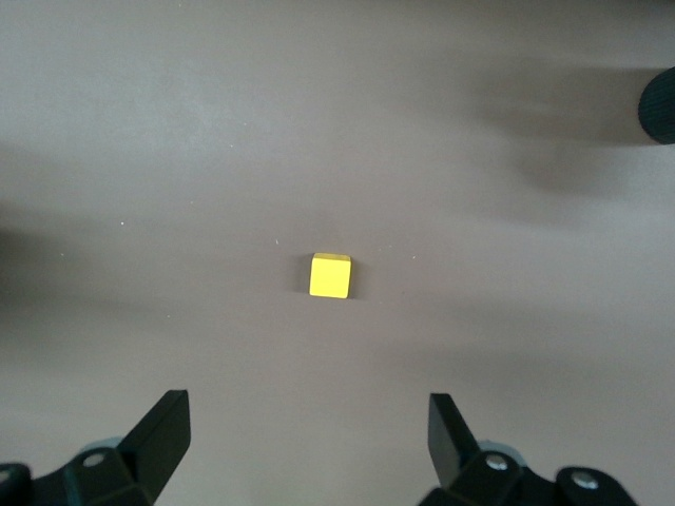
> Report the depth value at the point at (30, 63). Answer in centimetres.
I'd estimate 54.8 cm.
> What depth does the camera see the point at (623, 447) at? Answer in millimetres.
The point at (623, 447) sits about 602 mm away.
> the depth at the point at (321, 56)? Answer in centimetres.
Depth: 53.2 cm.
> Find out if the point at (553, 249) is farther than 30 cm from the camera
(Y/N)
Y.
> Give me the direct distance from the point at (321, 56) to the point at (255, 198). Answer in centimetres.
Straight line: 20.7 cm.
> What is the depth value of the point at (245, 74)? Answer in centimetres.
53.9 cm, roughly.
